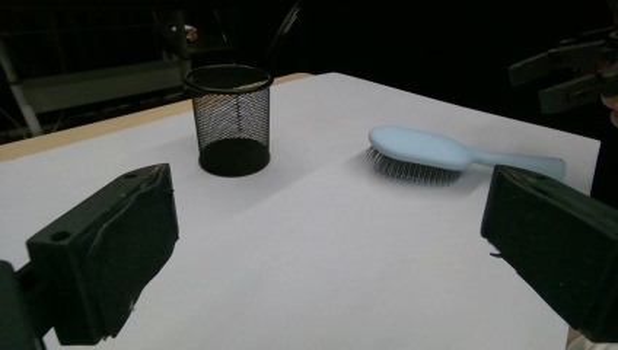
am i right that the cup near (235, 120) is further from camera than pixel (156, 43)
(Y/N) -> N.
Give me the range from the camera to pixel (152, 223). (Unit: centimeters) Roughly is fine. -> 8 cm.
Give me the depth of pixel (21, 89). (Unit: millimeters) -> 1290 mm.
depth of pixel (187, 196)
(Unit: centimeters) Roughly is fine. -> 31 cm.
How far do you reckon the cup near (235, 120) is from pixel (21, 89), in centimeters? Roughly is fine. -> 151 cm.
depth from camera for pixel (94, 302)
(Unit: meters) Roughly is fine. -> 0.06 m.
